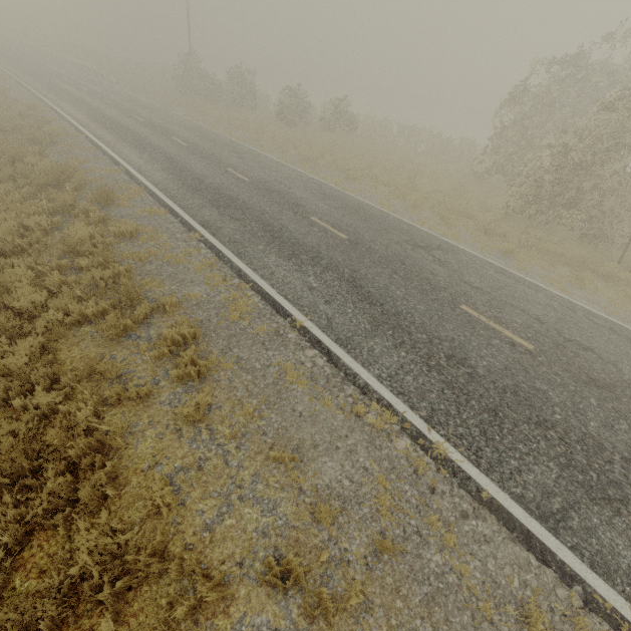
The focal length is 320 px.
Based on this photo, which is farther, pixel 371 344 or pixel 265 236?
pixel 265 236

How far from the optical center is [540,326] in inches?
305

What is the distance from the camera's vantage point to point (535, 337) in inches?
289

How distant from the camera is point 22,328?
607 centimetres

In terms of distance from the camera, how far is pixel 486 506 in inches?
176

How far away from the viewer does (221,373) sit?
571 centimetres

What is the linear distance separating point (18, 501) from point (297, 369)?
4.14 m

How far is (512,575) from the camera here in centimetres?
392

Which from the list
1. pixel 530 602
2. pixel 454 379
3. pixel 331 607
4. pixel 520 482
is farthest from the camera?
pixel 454 379

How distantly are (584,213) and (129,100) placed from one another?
99.0 feet

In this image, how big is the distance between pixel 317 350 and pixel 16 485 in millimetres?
4676

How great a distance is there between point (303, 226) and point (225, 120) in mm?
19499

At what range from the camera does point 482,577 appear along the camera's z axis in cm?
386

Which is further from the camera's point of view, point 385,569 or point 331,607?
point 385,569

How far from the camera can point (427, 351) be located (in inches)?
258

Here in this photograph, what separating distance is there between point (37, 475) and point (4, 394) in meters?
1.53

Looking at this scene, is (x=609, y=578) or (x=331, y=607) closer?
(x=331, y=607)

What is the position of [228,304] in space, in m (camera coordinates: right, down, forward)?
(-1.96, -0.25, 7.20)

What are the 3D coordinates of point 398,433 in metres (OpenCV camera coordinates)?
(1.35, 1.92, 5.20)

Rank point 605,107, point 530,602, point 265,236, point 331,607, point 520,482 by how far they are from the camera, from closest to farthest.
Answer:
1. point 331,607
2. point 530,602
3. point 520,482
4. point 265,236
5. point 605,107

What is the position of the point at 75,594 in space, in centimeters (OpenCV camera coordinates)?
(-256, 298, 342)

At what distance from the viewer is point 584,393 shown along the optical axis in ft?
20.1
